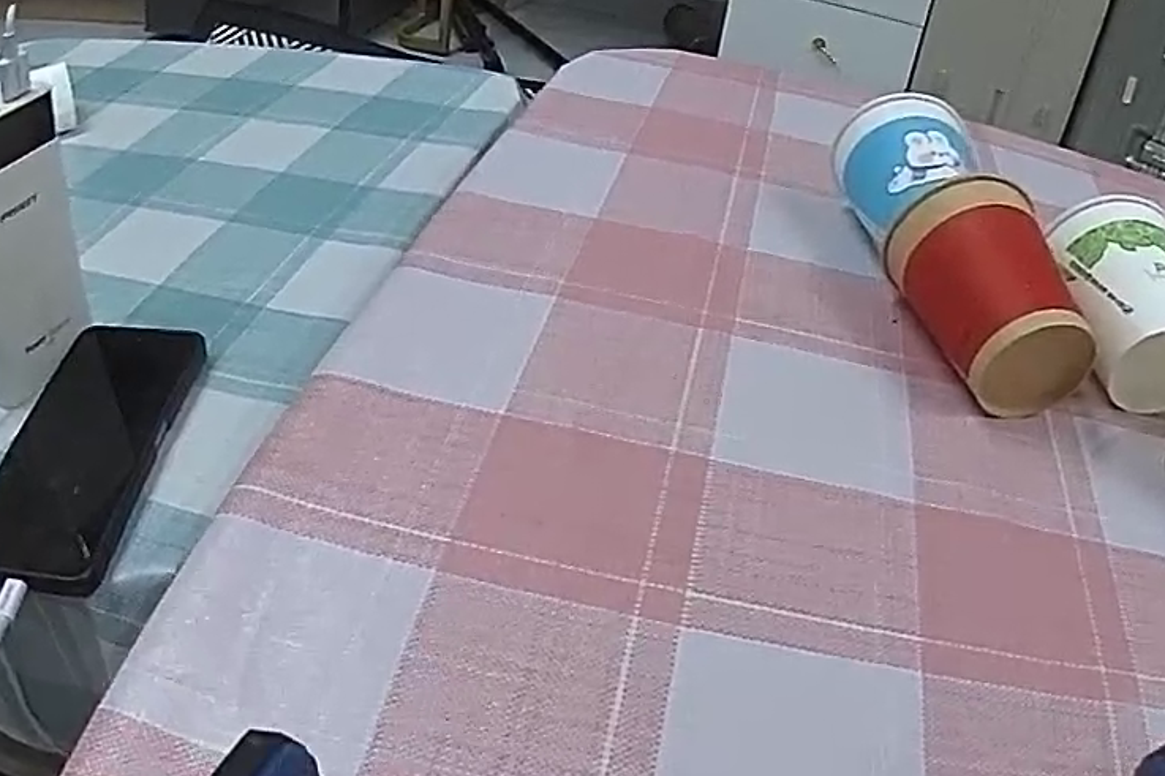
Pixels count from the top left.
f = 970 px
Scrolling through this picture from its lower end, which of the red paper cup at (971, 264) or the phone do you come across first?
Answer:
The phone.
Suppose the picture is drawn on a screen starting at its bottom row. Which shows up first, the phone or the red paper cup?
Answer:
The phone.
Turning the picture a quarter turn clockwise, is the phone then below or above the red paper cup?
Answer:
Above.
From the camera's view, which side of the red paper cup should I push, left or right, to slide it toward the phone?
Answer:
Right.
